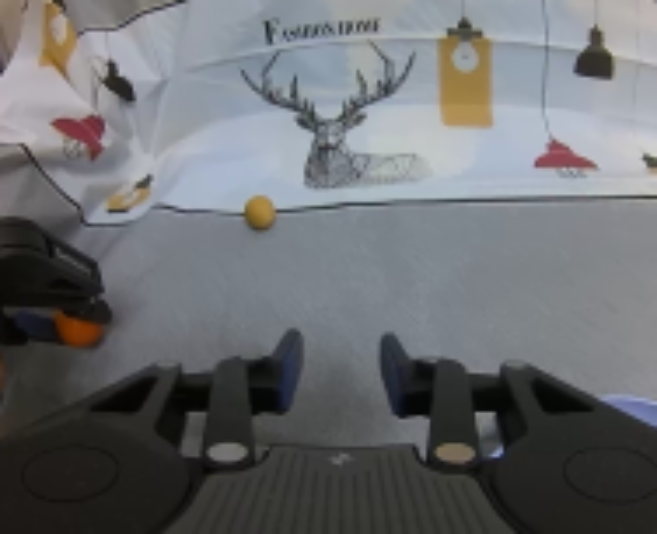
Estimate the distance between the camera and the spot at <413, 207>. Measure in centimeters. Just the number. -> 32.4
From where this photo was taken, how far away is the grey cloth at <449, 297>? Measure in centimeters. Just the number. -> 26.2
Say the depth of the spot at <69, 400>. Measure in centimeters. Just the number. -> 22.9
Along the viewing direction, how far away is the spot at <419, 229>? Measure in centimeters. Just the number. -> 30.6
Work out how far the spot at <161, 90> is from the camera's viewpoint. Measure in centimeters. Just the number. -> 39.9
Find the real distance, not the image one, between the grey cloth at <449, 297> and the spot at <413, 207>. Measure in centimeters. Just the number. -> 9.7
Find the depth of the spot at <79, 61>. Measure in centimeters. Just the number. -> 29.1
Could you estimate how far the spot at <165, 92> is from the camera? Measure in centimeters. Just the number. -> 40.1
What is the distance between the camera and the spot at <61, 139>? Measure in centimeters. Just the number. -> 29.8
